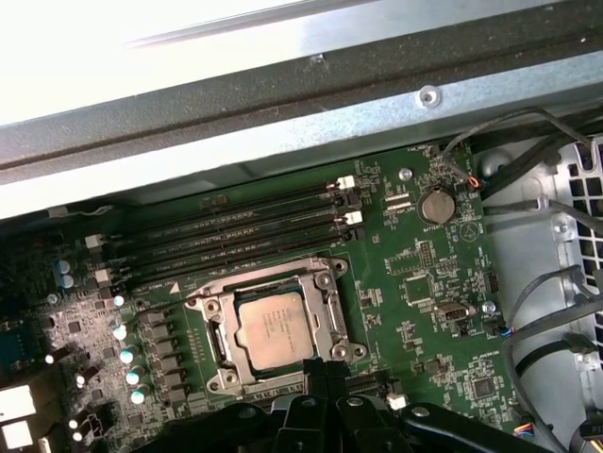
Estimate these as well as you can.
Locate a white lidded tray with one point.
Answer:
This photo doesn't show any white lidded tray.
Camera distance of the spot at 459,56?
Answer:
7.9 cm from the camera.
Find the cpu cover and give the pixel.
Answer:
326,316
